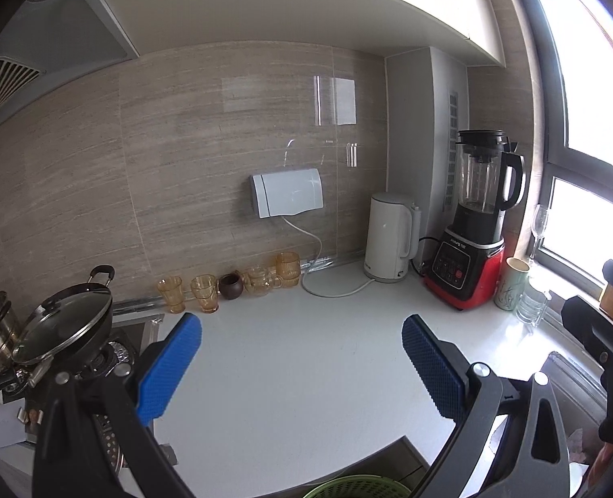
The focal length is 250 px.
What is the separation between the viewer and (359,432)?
1.055 feet

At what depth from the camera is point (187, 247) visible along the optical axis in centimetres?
63.2

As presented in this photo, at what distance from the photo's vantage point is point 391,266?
2.307ft

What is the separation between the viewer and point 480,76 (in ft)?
1.625

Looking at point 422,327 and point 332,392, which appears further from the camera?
point 332,392

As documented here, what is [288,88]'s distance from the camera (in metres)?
0.569

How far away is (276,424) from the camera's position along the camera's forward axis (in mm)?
343

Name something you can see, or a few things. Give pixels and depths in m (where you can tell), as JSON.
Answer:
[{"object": "lidded black pan", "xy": [69, 323]}, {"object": "pale cup", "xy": [510, 282], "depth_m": 0.511}, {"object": "tiled wall stand amber glasses", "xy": [173, 294]}, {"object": "green basket", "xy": [351, 492]}, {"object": "white bench", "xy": [289, 375], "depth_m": 0.445}, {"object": "red-based blender", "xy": [473, 239], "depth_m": 0.540}]

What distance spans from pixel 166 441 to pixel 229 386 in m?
0.176

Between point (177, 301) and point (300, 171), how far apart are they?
49.3 cm

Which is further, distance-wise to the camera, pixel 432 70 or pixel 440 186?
pixel 440 186

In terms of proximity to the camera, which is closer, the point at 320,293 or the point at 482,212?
the point at 482,212

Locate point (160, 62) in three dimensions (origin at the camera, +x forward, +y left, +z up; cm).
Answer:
(40.5, 35.9, 46.7)

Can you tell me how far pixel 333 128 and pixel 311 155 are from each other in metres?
0.109

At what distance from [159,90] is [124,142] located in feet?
0.511

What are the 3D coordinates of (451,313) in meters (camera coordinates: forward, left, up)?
(0.572, -0.392, -0.172)

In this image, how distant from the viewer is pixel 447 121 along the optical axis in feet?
1.891

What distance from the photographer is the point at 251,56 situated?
0.493 meters
